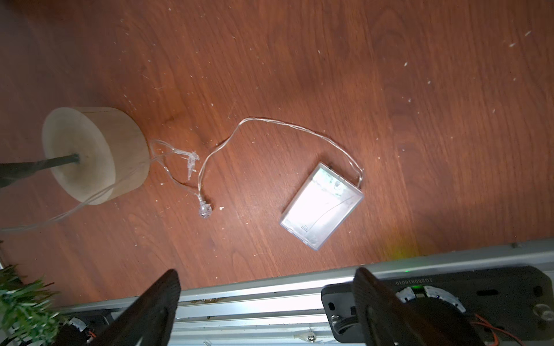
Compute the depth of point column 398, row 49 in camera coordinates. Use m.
0.160 metres.
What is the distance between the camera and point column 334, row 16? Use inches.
6.4 inches.
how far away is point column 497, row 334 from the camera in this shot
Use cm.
19.2 centimetres.
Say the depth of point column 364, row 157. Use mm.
188 millimetres.
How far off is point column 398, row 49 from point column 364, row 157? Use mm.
87 millimetres.
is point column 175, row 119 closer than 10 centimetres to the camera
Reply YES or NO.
NO.
